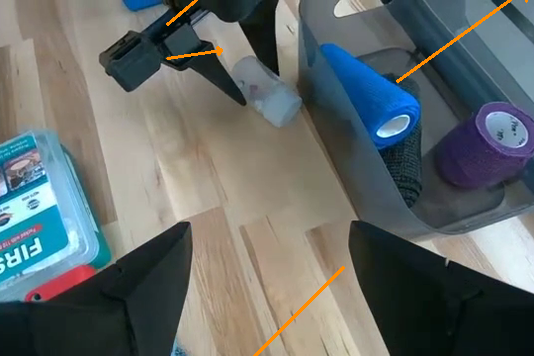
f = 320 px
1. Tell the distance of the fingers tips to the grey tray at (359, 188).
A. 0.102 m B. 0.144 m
B.
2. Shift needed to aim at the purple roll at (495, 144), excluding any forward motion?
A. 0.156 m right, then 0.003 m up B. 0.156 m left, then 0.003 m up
A.
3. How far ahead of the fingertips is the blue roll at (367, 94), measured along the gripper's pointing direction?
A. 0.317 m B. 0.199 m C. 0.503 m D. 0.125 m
D.
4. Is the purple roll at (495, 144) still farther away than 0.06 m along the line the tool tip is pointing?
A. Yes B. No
A.
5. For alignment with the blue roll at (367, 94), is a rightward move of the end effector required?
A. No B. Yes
B.
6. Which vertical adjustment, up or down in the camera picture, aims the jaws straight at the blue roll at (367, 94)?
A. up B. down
A.
